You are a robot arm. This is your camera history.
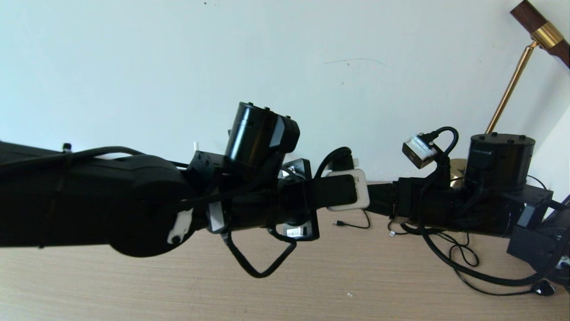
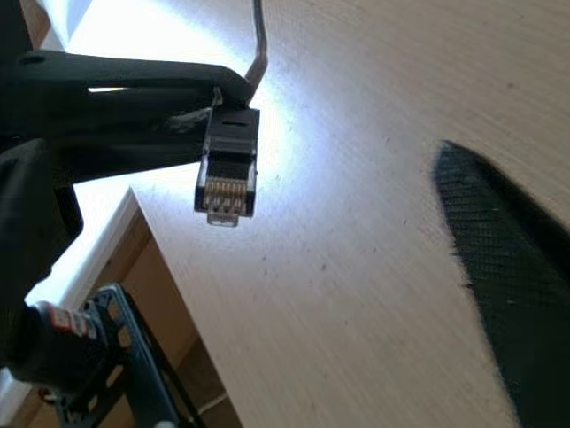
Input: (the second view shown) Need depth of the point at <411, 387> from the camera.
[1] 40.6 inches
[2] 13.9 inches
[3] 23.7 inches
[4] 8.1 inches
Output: 2
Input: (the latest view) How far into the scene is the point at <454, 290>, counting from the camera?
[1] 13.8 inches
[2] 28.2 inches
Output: 1
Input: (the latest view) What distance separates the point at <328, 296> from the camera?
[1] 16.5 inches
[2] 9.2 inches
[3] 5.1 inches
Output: 1
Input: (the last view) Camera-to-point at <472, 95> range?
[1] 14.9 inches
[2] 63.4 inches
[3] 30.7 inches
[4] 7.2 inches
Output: 1
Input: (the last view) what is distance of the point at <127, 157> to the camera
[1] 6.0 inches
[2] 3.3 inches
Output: 1
